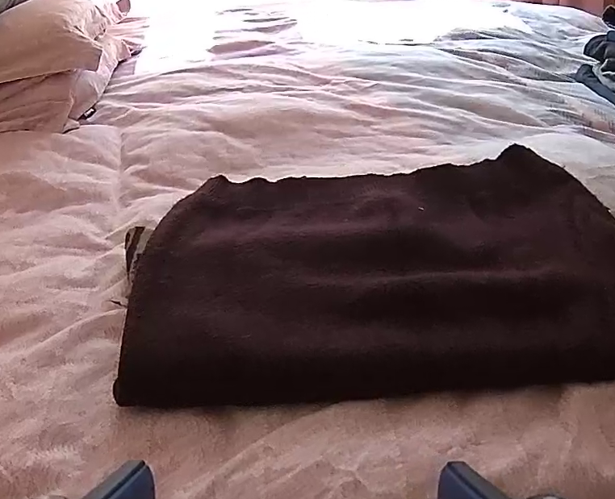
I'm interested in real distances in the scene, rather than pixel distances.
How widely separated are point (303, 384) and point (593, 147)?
1.603ft

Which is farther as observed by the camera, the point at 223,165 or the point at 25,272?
the point at 223,165

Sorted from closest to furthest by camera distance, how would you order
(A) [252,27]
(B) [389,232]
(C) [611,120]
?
(B) [389,232] → (C) [611,120] → (A) [252,27]

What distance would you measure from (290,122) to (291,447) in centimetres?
52.4

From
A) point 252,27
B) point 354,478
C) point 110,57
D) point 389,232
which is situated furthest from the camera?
point 252,27

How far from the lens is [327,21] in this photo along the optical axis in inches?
50.59

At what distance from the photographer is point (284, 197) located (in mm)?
530

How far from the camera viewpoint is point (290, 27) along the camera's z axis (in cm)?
123.7

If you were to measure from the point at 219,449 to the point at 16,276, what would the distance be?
0.869 ft

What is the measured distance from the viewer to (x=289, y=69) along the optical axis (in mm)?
971

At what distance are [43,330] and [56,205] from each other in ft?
0.818

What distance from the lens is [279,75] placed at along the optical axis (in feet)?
3.147

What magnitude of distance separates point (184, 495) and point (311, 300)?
0.508 ft

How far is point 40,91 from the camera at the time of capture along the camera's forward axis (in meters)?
0.830

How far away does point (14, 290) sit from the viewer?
441 mm

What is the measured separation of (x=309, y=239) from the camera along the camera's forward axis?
1.467 feet

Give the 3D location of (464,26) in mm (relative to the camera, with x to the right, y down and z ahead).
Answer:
(345, -506, 1261)

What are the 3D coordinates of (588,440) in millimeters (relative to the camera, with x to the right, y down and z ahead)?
(161, 104, 306)

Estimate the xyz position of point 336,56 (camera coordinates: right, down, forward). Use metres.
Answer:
(0.052, -0.343, 1.035)

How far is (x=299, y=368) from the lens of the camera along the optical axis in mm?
340

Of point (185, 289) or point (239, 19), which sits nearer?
point (185, 289)

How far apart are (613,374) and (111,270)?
0.385m

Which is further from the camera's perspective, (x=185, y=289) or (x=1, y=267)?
(x=1, y=267)
